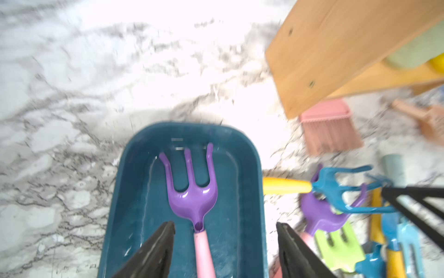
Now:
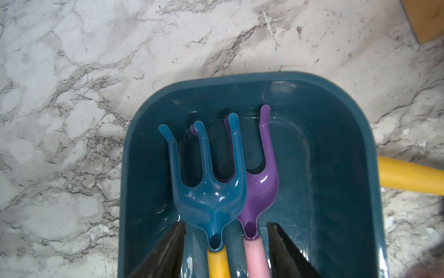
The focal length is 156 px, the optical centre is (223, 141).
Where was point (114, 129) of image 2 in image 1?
[87, 147]
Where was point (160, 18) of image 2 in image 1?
[143, 73]
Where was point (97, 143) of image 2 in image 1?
[66, 157]
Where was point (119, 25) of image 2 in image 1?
[107, 69]
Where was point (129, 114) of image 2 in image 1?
[105, 136]
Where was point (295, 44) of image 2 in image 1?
[230, 108]
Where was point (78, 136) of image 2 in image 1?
[43, 150]
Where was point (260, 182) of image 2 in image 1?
[205, 188]
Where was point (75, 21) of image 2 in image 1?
[62, 56]
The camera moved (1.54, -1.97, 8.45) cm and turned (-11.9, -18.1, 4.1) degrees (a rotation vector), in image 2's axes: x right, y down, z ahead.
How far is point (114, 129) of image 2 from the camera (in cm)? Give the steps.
Same point in image 1: (87, 147)
Lens distortion: small
With the camera's turn undone = (87, 147) rotated by (11.9, 18.1, -4.1) degrees = (156, 123)
Parallax in x = 156 − 114 = 42 px
Pixels from centre = 156 − 223 = -67 px
Depth = (focal length × move right − pixels from centre × move ahead) ÷ parallax = (156 × 1.54 − (-67) × 8.45) ÷ 42 = (240.24 − (-566.15)) ÷ 42 = 806.39 ÷ 42 = 19.2 cm
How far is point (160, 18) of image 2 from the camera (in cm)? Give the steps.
Same point in image 1: (143, 73)
Lens distortion: small, but non-square pixels can throw off triangulation
Estimated depth ≈ 19.5 cm
